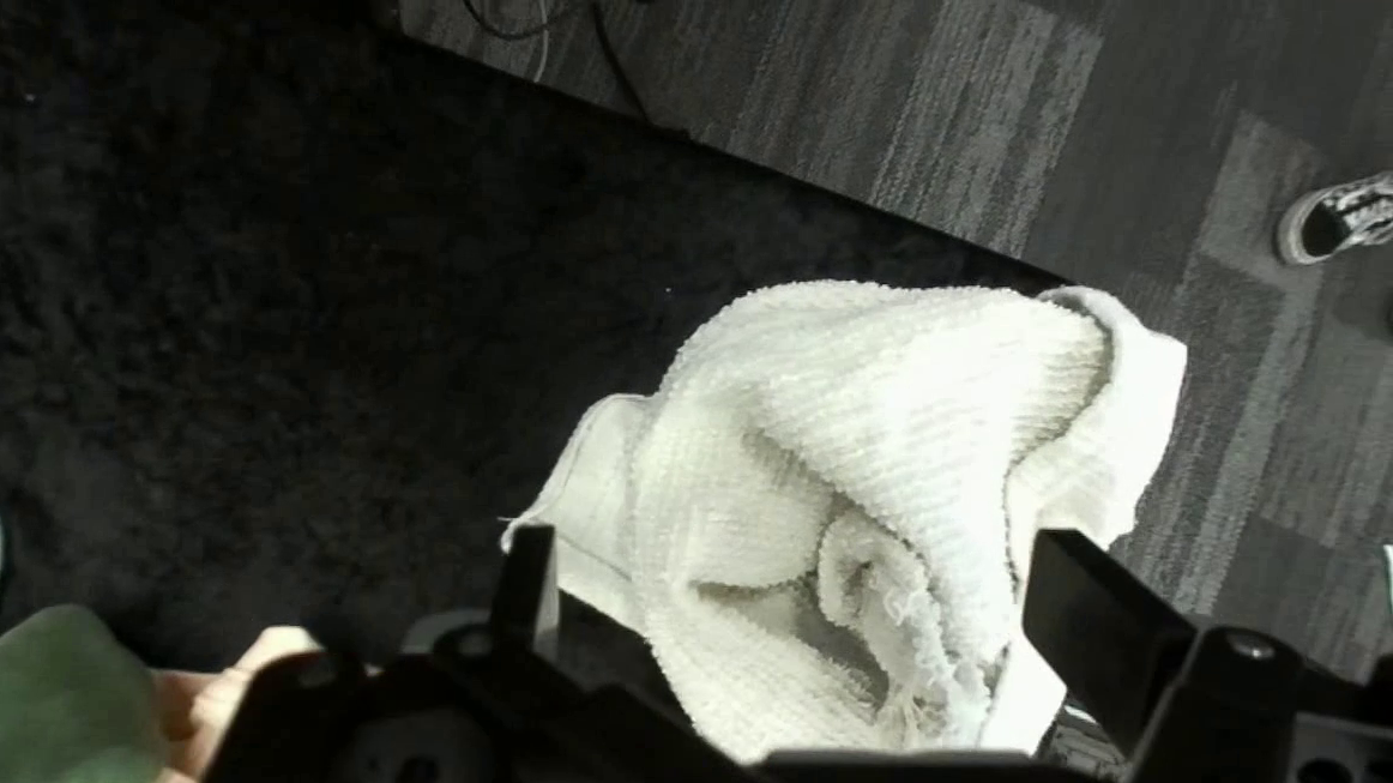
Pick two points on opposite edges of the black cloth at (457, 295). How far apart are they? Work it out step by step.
Physical span: about 18.4 cm
Opposite edges: (457, 59), (457, 604)
Span in the image = 604 - 59 = 545 px
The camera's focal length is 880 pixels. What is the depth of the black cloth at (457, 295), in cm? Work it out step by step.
Distance from the camera = focal length * physical span / span in the image = 880 * 18.4 / 545 = 29.7 cm
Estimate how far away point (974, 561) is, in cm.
24.0
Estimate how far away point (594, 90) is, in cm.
114.7
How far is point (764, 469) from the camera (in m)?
0.256
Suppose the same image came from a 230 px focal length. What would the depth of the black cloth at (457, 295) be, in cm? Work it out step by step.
Distance from the camera = focal length * physical span / span in the image = 230 * 18.4 / 545 = 7.8 cm
